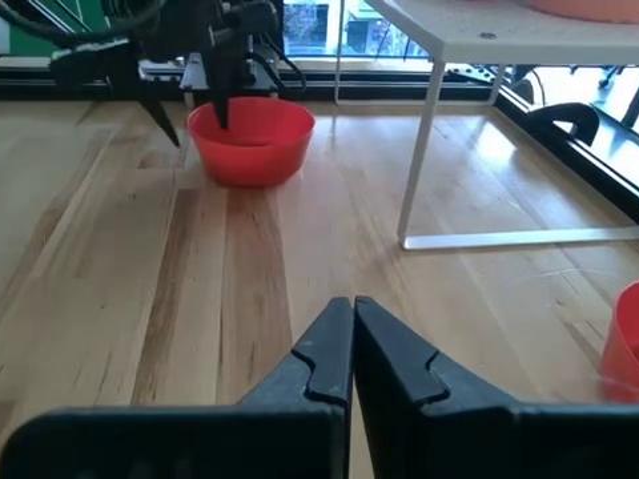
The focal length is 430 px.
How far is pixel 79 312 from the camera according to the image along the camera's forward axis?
0.269 meters

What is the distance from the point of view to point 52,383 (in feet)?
0.750

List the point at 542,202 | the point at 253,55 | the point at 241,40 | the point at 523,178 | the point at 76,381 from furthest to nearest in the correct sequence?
the point at 253,55 → the point at 523,178 → the point at 542,202 → the point at 241,40 → the point at 76,381

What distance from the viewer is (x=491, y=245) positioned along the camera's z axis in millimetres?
347

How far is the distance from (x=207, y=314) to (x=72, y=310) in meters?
0.085

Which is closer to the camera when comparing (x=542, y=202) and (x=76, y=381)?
(x=76, y=381)

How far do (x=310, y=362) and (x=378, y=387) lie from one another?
1.6 cm

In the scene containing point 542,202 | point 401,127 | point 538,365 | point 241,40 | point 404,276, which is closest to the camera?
point 538,365

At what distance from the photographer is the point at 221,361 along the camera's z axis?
24.6cm

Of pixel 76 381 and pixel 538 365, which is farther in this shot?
pixel 538 365

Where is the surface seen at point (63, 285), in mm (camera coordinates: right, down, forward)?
(-172, 31, 286)

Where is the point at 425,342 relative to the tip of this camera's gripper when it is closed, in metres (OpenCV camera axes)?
(0.010, 0.000, -0.030)

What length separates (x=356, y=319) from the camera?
91mm

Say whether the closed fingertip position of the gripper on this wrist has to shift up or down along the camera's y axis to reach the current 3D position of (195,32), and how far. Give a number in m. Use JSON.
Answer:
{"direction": "up", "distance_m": 0.170}

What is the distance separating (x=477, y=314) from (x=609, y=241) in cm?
16.4

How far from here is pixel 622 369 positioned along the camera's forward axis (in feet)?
0.716

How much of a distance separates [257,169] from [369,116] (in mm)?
225

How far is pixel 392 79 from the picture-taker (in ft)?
2.002

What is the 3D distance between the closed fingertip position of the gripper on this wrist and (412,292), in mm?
199

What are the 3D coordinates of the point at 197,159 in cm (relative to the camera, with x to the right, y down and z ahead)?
(-12.3, -8.1, 43.6)

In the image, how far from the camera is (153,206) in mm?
365

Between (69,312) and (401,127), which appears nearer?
(69,312)

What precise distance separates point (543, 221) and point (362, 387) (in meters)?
0.349

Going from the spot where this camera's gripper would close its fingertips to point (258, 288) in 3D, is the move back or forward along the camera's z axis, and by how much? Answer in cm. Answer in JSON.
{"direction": "forward", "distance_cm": 18.6}

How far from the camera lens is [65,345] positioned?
24.9 cm

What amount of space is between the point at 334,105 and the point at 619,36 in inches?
13.48

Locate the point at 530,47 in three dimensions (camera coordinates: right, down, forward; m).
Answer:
(0.122, -0.111, 0.251)
